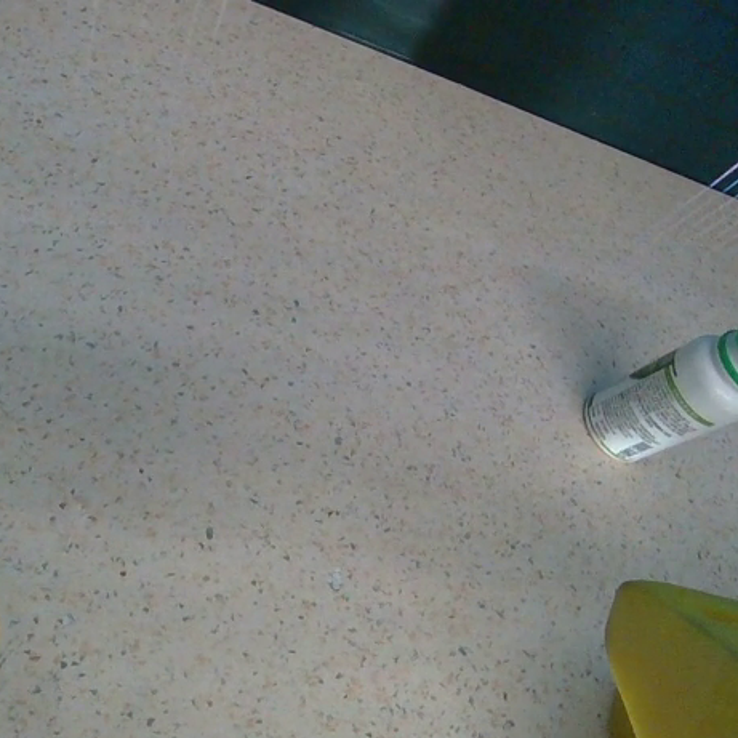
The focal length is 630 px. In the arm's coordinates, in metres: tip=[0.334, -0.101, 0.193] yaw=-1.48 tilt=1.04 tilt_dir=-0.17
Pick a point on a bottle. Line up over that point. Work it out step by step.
Bottle: pixel (714, 380)
Going straight down, the gripper lands at: (113, 681)
Offset right in the picture: about 0.278 m
Offset up in the picture: about 0.148 m
Picture right, in the arm's axes = (cos(yaw), sin(yaw)) = (cos(-1.48), sin(-1.48)) = (0.091, -0.996)
Picture up, in the arm's axes = (-sin(yaw), cos(yaw)) = (0.996, 0.091)
Move = offset right * picture right + offset up * picture up = 0.278 * (0.091, -0.996) + 0.148 * (0.996, 0.091) = (0.173, -0.263) m
New position = tip + move = (0.334, -0.101) + (0.173, -0.263) = (0.507, -0.364) m
Length of the move = sqrt(0.173^2 + (-0.263)^2) = 0.315 m
Lined up before moving (within 0.02 m)? 0.315 >= 0.02, so no
